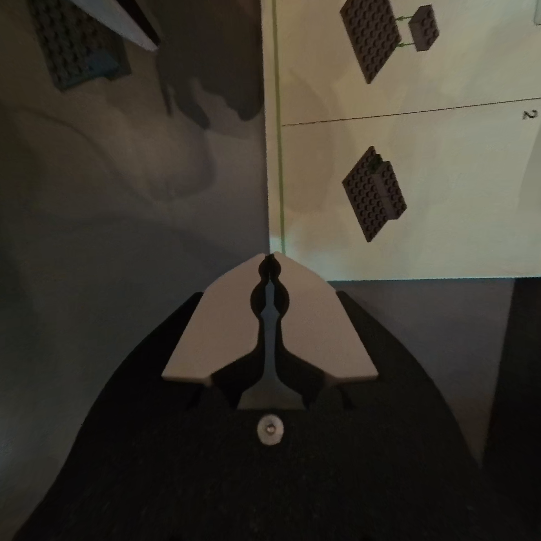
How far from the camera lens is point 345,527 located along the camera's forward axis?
0.123 ft

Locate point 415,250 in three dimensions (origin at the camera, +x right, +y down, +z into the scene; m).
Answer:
(0.092, -0.012, 0.144)

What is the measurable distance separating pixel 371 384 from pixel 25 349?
26.8cm

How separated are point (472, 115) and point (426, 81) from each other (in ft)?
0.109

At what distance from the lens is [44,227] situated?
17.3cm

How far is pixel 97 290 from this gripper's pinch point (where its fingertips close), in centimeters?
14.0

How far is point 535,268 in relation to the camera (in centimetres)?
13.9

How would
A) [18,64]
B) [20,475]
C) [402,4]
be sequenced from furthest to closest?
[20,475] → [18,64] → [402,4]

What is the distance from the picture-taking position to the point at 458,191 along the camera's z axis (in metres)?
0.136

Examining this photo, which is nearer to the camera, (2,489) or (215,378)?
(215,378)

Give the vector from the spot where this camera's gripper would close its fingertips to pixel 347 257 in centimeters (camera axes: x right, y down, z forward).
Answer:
(5.0, 0.0, 0.5)

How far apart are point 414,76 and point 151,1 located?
16.8cm

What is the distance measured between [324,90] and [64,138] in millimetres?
181

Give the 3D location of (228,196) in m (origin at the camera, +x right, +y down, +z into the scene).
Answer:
(-0.029, -0.050, 0.155)

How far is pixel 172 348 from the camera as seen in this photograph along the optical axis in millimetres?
72

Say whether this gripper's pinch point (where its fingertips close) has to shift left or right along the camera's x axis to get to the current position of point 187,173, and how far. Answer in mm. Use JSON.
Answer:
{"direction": "left", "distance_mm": 57}

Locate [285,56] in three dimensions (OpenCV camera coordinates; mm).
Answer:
(9, -127, 135)

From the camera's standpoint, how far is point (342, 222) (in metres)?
0.146

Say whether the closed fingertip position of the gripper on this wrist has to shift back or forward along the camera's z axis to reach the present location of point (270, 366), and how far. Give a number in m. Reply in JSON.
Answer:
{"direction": "forward", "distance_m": 0.025}

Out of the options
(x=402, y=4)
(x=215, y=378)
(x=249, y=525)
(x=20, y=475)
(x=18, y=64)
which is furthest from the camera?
(x=20, y=475)

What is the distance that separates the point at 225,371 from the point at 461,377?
173mm

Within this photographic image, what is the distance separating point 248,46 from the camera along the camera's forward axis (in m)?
0.140

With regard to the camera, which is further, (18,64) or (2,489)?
(2,489)

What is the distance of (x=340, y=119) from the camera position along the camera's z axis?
137 mm

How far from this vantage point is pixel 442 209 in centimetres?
13.9

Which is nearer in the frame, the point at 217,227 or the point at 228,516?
the point at 228,516
